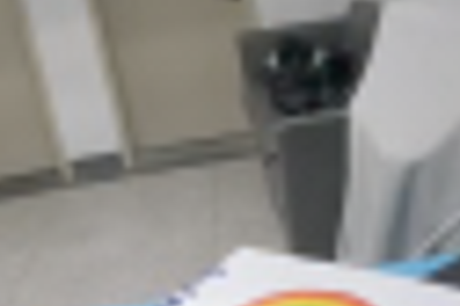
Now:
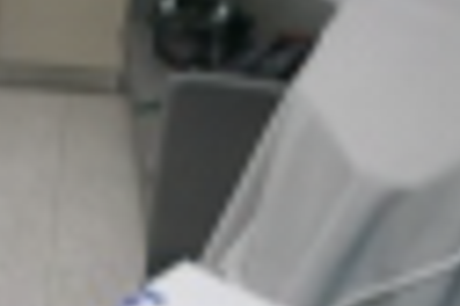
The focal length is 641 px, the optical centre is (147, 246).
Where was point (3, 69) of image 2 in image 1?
[149, 155]
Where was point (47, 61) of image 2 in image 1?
[185, 139]
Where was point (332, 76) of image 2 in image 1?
[372, 89]
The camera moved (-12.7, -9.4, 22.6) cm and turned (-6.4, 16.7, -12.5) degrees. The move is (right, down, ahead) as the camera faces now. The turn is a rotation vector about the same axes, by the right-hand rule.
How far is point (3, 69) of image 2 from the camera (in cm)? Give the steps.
Same point in image 1: (149, 155)
Lens distortion: too large to triangulate
Depth by eye ≈ 332.8 cm
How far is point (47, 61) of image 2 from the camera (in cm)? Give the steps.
Same point in image 1: (185, 139)
Lens distortion: too large to triangulate
Depth by eye ≈ 342.2 cm
